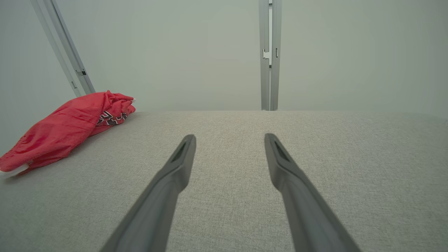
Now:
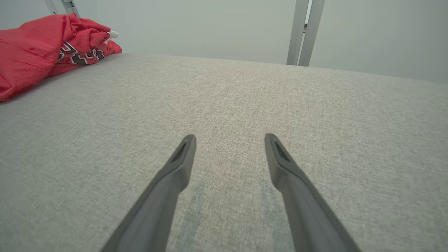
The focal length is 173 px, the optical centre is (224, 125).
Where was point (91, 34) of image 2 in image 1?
[122, 103]
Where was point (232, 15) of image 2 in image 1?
[216, 75]
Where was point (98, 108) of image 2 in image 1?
[144, 153]
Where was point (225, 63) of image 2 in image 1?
[217, 115]
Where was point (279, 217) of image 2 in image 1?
[254, 190]
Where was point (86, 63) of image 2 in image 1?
[116, 124]
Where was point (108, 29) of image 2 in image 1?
[132, 98]
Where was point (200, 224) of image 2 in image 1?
[220, 198]
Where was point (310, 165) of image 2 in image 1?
[267, 167]
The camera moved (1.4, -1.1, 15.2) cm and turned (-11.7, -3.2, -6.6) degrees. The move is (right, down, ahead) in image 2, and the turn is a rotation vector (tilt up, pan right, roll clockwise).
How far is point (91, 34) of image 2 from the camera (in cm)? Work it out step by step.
Same point in image 1: (122, 103)
Lens distortion: too large to triangulate
Estimated depth ≈ 34.2 cm
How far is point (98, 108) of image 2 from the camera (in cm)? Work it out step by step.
Same point in image 1: (144, 153)
Lens distortion: small
Without the rotation = (144, 153) rotated by (11.7, 3.2, 6.6) degrees = (155, 109)
Parallax in x = 155 - 98 = 57 px
Pixels from centre = 155 - 224 = -69 px
Depth = (focal length × move right - pixels from centre × move ahead) / parallax = (173 × 1.4 - (-69) × 15.2) / 57 = (242.2 - (-1048.8)) / 57 = 1291 / 57 = 22.6 cm
